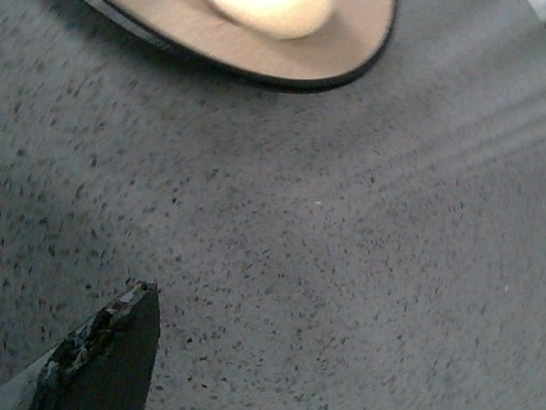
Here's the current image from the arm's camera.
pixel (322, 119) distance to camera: 266 mm.
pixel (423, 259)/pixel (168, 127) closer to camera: Pixel (168, 127).
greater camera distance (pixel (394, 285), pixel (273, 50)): Pixel (394, 285).
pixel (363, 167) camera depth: 275 mm.
